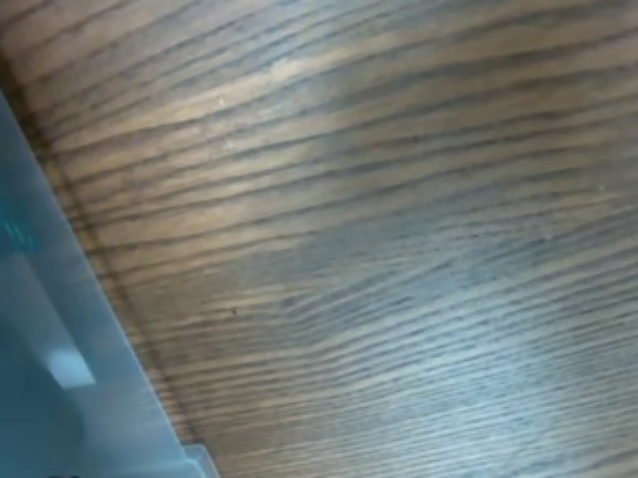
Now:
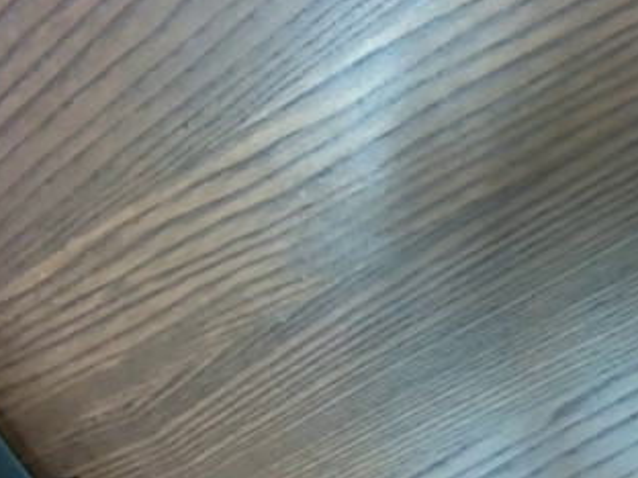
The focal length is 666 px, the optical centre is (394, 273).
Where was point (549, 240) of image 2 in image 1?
out of view
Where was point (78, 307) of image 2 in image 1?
[261, 160]
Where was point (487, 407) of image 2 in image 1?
out of view
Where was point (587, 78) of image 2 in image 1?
out of view
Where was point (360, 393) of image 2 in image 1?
[607, 348]
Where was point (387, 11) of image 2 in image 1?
out of view
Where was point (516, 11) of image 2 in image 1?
out of view
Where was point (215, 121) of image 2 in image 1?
out of view
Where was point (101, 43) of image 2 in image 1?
out of view
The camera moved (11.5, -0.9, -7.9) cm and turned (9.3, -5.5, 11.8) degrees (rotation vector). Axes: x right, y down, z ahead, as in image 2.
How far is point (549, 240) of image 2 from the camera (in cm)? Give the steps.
In image 1: out of view, so can't triangulate
Depth ≈ 25.8 cm
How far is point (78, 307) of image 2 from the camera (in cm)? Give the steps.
In image 1: (261, 160)
Lens distortion: small
With the camera's turn undone = (261, 160) rotated by (-9.3, 5.5, -11.8) degrees = (319, 292)
Parallax in x = 319 - 78 = 241 px
Pixels from centre = 319 - 394 = -75 px
Depth = (focal length × move right - pixels from centre × move ahead) / parallax = (666 × 11.5 - (-75) × (-7.9)) / 241 = (7659 - 592.5) / 241 = 7066.5 / 241 = 29.3 cm
